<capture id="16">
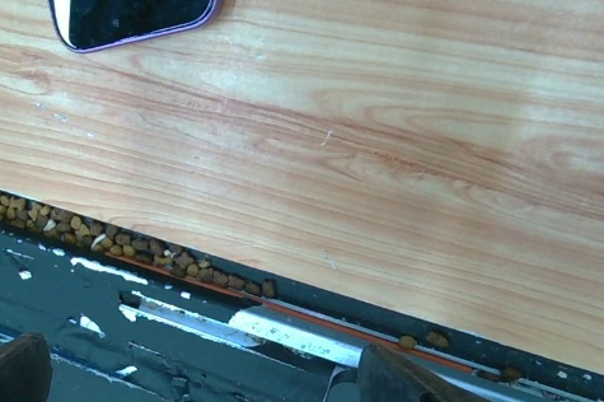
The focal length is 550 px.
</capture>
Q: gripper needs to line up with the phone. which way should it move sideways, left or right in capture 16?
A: Left
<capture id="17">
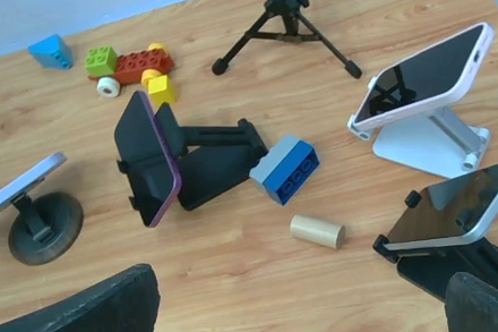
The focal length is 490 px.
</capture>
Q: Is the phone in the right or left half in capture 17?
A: Right
